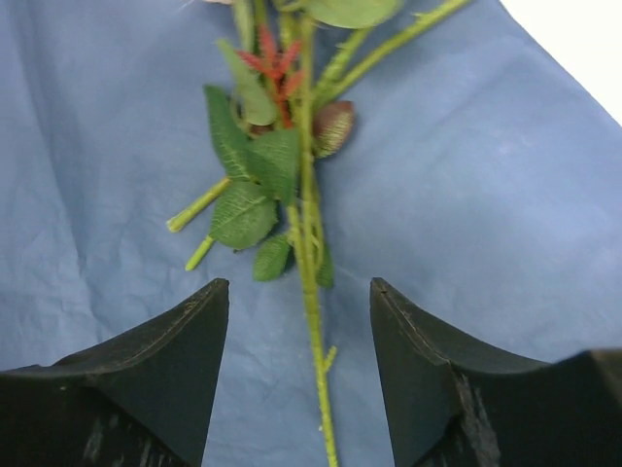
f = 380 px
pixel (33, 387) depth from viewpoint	2 in.
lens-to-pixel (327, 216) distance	8 in.
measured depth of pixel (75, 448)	2 in.
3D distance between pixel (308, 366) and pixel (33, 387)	7 in.
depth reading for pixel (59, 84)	9 in.
